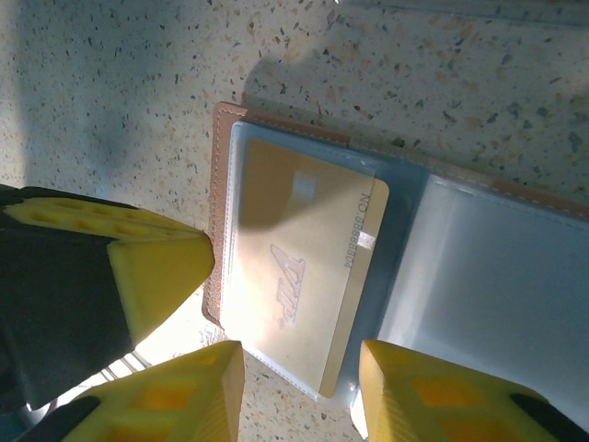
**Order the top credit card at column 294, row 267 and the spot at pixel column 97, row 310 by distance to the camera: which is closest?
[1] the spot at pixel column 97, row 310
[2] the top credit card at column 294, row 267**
1

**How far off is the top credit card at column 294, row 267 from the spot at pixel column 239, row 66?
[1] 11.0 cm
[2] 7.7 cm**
2

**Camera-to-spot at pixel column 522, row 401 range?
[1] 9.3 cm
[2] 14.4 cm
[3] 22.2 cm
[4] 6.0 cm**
4

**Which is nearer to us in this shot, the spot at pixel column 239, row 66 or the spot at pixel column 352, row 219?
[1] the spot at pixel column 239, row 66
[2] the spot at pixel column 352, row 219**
2

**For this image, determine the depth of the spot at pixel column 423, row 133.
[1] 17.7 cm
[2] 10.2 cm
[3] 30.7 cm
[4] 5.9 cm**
2

